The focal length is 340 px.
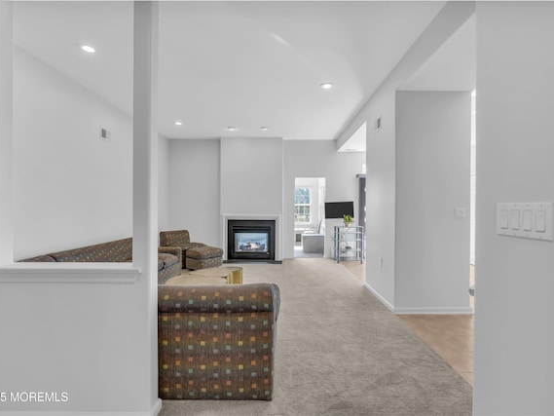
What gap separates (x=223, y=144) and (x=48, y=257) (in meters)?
4.57

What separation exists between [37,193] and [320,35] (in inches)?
123

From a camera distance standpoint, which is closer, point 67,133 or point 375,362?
point 375,362

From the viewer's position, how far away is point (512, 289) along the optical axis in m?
1.17

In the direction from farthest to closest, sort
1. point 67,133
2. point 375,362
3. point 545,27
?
point 67,133, point 375,362, point 545,27

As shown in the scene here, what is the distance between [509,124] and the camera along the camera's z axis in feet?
3.87

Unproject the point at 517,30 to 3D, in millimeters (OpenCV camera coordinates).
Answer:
(810, -597, 1121)

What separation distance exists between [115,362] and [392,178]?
308 cm

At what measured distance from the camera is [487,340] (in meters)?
1.33

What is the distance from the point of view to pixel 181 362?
1.95 metres

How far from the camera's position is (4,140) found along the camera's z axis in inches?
74.8

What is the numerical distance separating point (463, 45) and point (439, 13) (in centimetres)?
30

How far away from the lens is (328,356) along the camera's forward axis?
260 cm

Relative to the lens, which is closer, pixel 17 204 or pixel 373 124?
pixel 17 204

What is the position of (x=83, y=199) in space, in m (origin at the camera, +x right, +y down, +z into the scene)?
(-2.40, -0.11, 4.22)

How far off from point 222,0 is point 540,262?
246cm

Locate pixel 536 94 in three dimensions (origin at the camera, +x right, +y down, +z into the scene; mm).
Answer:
(816, -358, 1043)

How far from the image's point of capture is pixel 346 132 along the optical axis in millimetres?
6417

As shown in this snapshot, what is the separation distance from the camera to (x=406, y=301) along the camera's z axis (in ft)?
11.9

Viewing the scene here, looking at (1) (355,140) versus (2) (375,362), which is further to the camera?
(1) (355,140)

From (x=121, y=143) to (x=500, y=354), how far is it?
5.32 meters

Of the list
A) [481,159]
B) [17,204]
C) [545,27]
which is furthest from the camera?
[17,204]

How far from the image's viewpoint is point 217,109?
5148 millimetres
